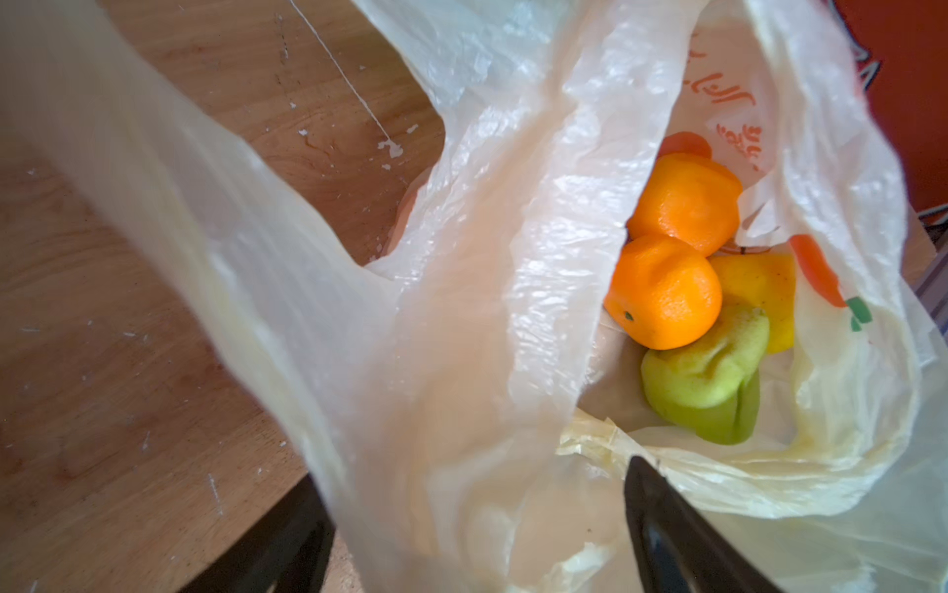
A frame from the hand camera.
**To get closer to the yellow fruit at 758,278, which way should the gripper slide sideways in the camera's view, left or right?**
right

**If you cut the picture in two and binned the half without the orange fruit at 663,299, which half, right or left, did you bin?**
left

**Cutting away the image from the top down, is the green fruit at 699,379 gone before the yellow fruit at 758,278?**
no

